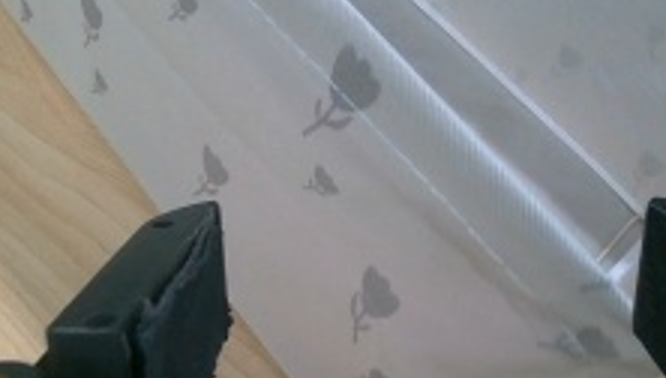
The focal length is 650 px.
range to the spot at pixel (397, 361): 237 mm
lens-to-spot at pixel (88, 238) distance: 339 mm
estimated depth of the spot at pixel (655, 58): 398 mm
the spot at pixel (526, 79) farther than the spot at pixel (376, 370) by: 224 mm
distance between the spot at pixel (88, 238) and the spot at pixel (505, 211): 241 mm
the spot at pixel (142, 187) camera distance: 359 mm
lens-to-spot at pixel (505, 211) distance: 168 mm
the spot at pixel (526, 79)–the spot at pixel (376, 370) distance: 298 mm
